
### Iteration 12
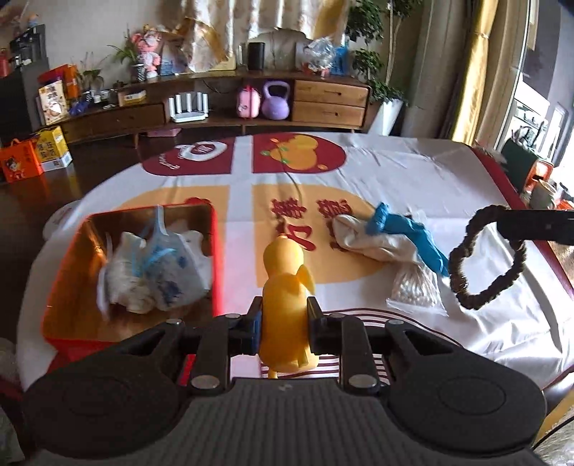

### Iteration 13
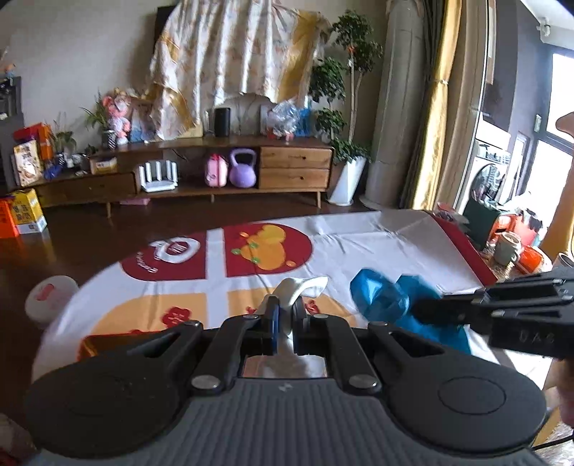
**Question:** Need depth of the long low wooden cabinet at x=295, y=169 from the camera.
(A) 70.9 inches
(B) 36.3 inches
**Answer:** A

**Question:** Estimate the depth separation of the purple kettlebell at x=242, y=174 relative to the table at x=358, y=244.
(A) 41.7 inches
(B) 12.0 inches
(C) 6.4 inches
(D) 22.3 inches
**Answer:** A

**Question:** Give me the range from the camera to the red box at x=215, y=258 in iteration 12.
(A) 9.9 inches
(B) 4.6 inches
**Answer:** A

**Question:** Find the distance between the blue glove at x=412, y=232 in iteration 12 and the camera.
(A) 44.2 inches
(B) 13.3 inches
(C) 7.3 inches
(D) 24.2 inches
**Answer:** B

